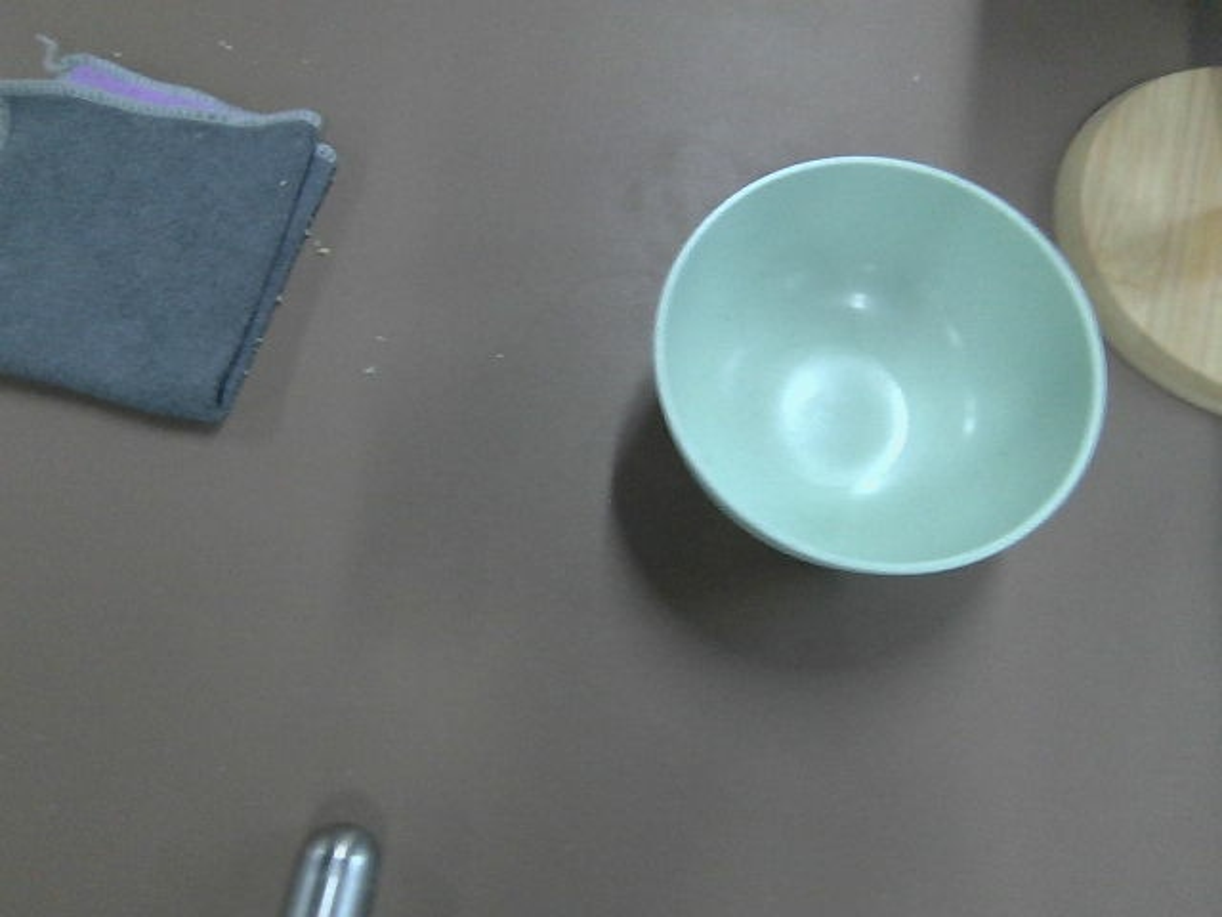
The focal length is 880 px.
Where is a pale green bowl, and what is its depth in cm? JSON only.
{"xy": [881, 348], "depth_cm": 30.3}
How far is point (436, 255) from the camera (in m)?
0.318
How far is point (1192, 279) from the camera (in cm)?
31.3
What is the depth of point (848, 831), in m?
0.258
